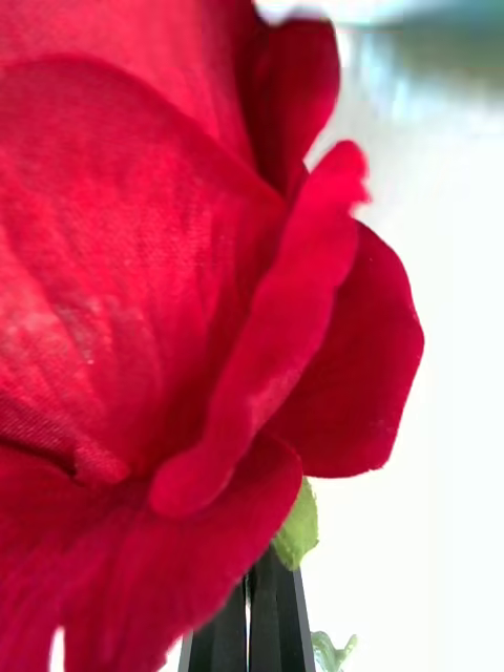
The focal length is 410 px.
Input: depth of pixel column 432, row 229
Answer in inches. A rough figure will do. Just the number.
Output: 5
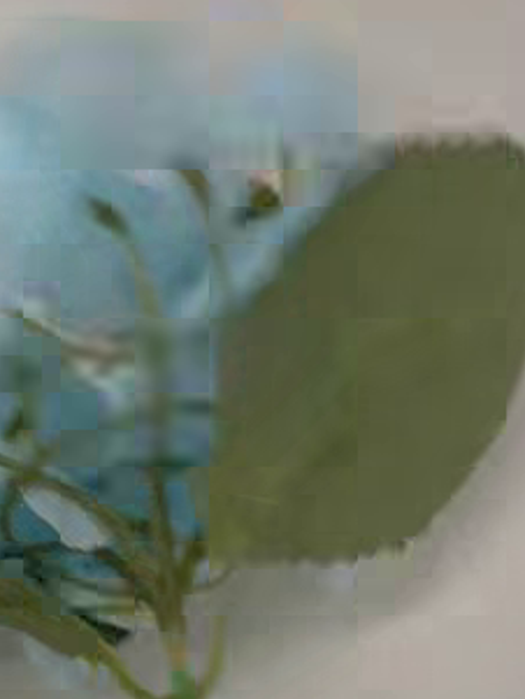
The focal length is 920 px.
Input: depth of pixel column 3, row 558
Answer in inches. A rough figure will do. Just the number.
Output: 8
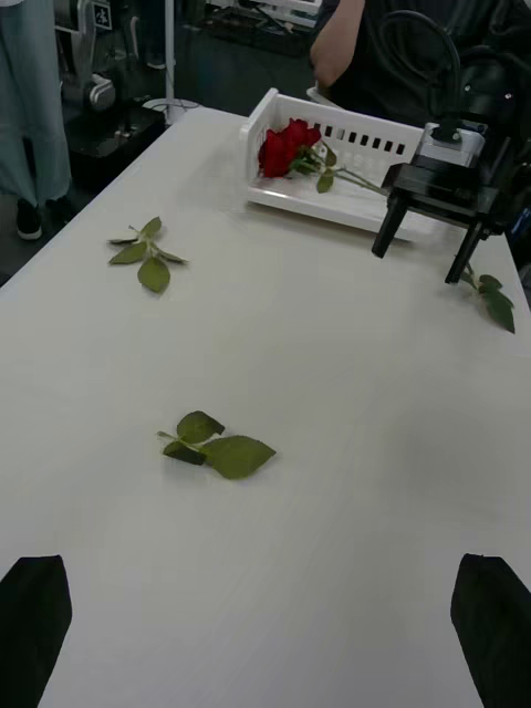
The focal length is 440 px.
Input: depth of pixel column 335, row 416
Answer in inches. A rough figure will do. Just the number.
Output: 19
